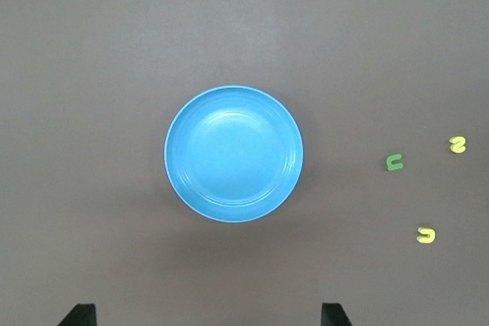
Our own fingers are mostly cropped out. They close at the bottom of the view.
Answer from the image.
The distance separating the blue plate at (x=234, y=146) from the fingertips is 409 millimetres.
